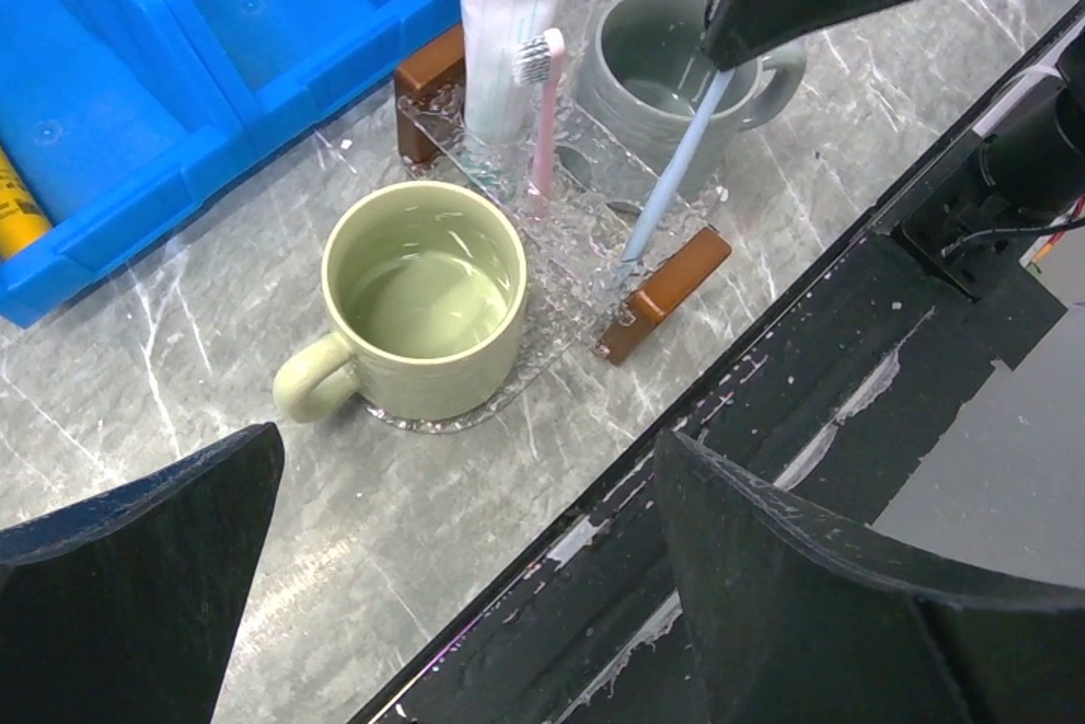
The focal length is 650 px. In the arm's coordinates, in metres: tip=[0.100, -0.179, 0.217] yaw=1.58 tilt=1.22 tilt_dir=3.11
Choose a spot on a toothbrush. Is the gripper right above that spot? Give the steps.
Toothbrush: pixel (540, 53)
Spot straight below the gripper: (433, 525)
Offset right in the image ≈ 0.023 m
Offset up in the image ≈ 0.136 m
Image right, in the arm's axes = (cos(yaw), sin(yaw)) = (cos(1.58), sin(1.58)) = (-0.009, 1.000)
Image up, in the arm's axes = (-sin(yaw), cos(yaw)) = (-1.000, -0.009)
Move = offset right * image right + offset up * image up = 0.023 * (-0.009, 1.000) + 0.136 * (-1.000, -0.009) = (-0.136, 0.022) m
Target = tip + move = (0.100, -0.179) + (-0.136, 0.022) = (-0.036, -0.157) m
Distance to move = sqrt((-0.136)^2 + 0.022^2) = 0.138 m
Lined up (within 0.02 m)? 0.138 >= 0.02, so no
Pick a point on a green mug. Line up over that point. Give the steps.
Green mug: pixel (425, 252)
Spot straight below the gripper: (433, 525)
Offset right in the image ≈ -0.012 m
Offset up in the image ≈ 0.145 m
Image right, in the arm's axes = (cos(yaw), sin(yaw)) = (cos(1.58), sin(1.58)) = (-0.009, 1.000)
Image up, in the arm's axes = (-sin(yaw), cos(yaw)) = (-1.000, -0.009)
Move = offset right * image right + offset up * image up = -0.012 * (-0.009, 1.000) + 0.145 * (-1.000, -0.009) = (-0.145, -0.013) m
Target = tip + move = (0.100, -0.179) + (-0.145, -0.013) = (-0.045, -0.192) m
Distance to move = sqrt((-0.145)^2 + (-0.013)^2) = 0.146 m
Lined up to begin with (within 0.02 m)? 0.146 >= 0.02, so no
